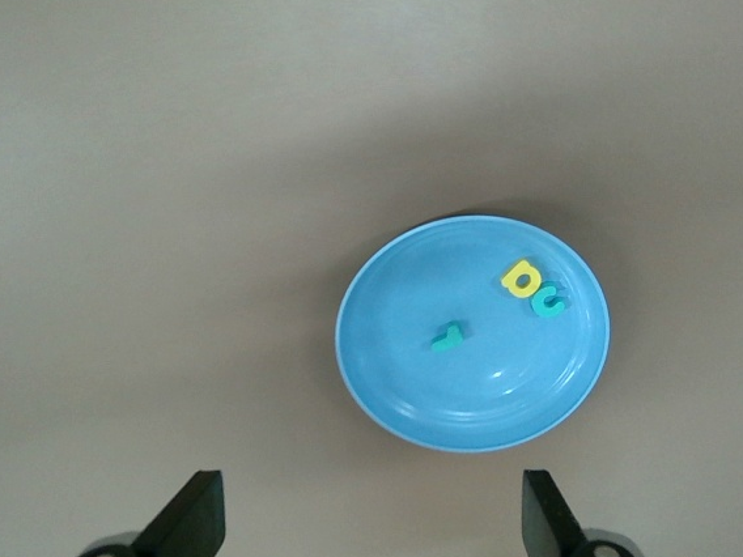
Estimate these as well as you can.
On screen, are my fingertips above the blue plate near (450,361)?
No.
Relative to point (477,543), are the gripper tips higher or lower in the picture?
In the picture, the gripper tips appear higher than point (477,543).
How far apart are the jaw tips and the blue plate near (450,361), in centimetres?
I'd put it at 23.6 cm.
